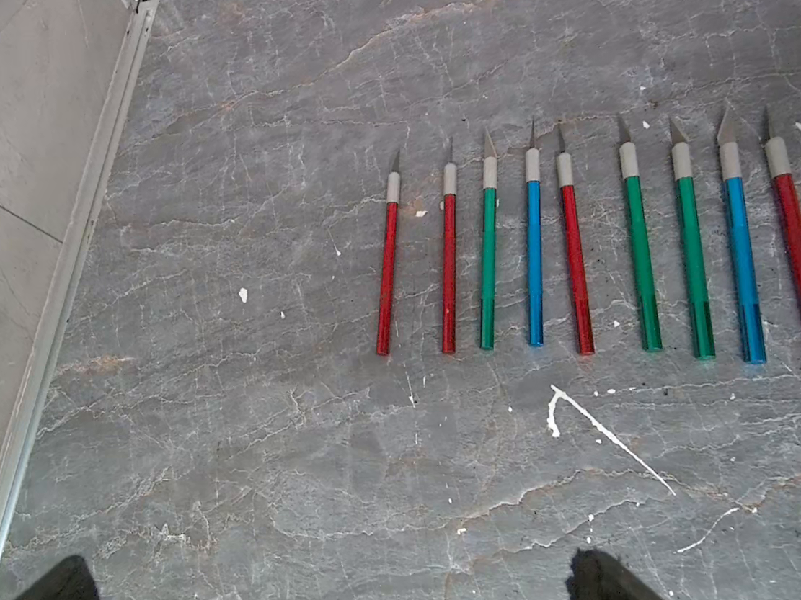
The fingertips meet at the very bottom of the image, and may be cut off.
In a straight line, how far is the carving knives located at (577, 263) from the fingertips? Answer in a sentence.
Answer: The carving knives located at (577, 263) are 23.3cm away.
